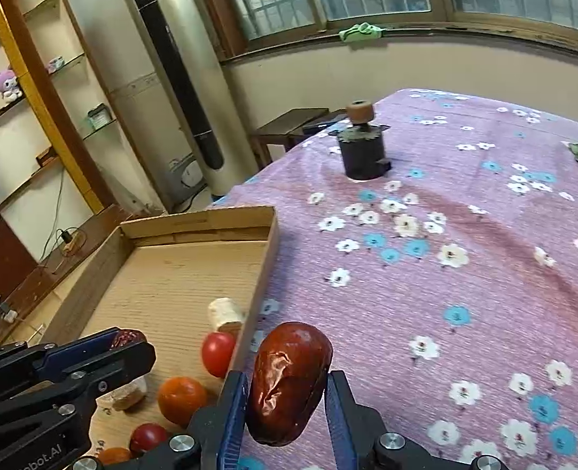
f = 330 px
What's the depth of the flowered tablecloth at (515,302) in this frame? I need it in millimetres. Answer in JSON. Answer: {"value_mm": 206}
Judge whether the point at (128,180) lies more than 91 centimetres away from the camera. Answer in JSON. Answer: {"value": true}
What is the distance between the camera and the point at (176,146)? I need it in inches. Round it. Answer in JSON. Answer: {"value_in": 83}
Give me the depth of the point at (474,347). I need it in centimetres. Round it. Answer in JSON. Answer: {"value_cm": 19}
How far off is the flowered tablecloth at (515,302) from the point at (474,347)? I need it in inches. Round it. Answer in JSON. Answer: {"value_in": 2}
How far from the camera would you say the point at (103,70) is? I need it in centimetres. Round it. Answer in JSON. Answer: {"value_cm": 164}
